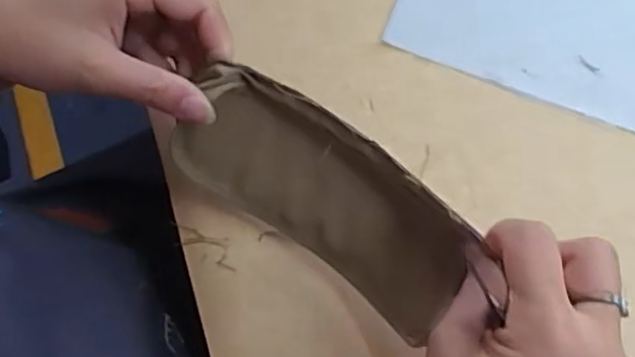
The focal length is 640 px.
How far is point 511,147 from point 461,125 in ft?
0.103

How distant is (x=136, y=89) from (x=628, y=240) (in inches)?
10.76

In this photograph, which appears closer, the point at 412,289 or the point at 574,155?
the point at 412,289

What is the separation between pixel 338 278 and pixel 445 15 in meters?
0.174

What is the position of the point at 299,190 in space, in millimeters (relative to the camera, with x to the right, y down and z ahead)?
(-9, 6, 329)

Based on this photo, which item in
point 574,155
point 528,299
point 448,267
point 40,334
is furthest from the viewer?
point 574,155

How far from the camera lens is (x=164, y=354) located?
344mm

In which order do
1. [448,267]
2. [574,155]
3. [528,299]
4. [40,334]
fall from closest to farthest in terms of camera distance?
[528,299]
[40,334]
[448,267]
[574,155]

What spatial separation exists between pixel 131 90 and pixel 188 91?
27 mm

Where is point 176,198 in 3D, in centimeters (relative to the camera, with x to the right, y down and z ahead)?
(-8.1, 1.2, 36.8)

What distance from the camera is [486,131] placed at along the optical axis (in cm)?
37.5

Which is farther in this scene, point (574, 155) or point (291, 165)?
point (574, 155)

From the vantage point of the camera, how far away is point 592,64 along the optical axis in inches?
15.37

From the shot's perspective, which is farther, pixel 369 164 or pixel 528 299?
pixel 369 164

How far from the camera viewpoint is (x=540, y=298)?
236 mm

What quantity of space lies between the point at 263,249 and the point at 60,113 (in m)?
0.904

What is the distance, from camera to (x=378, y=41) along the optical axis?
39.1 cm

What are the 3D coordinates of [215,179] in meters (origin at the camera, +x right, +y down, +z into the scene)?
(-0.055, 0.001, 0.342)

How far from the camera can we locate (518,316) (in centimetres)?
23.9

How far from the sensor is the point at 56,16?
292mm

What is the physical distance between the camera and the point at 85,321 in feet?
0.972

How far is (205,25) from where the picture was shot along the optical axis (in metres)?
0.316
